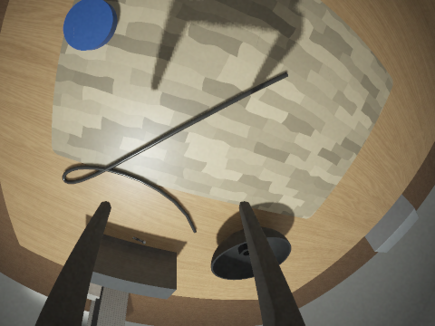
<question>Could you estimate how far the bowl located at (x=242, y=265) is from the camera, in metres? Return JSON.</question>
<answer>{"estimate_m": 0.323}</answer>
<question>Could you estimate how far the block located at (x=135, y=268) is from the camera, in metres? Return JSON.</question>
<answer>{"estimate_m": 0.245}</answer>
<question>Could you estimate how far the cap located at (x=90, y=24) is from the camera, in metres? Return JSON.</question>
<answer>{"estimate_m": 0.113}</answer>
